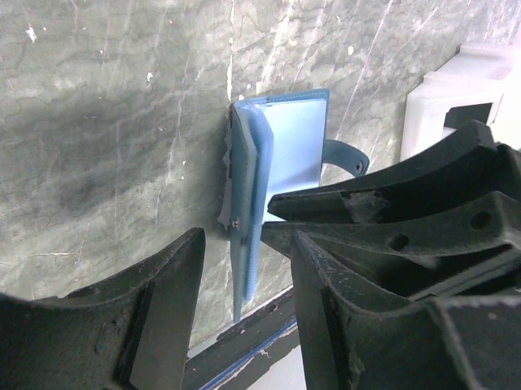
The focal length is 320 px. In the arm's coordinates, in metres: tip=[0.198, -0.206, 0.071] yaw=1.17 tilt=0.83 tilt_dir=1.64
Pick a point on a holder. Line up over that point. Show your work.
Holder: at (281, 155)
Where the gripper would land: (186, 188)
Offset right in the image ≈ 0.066 m
Offset up in the image ≈ 0.006 m
Image right, in the arm's axes = (cos(yaw), sin(yaw)) = (cos(1.17), sin(1.17)) = (0.390, 0.921)
Image up, in the arm's axes = (-sin(yaw), cos(yaw)) = (-0.921, 0.390)
Move = offset right × image right + offset up × image up = 0.066 × (0.390, 0.921) + 0.006 × (-0.921, 0.390) = (0.020, 0.063) m
Target = tip + move = (0.198, -0.206) + (0.020, 0.063) = (0.218, -0.143) m
Length of the move = √(0.020² + 0.063²) = 0.066 m
Lined up to begin with (within 0.02 m)? 0.066 ≥ 0.02, so no
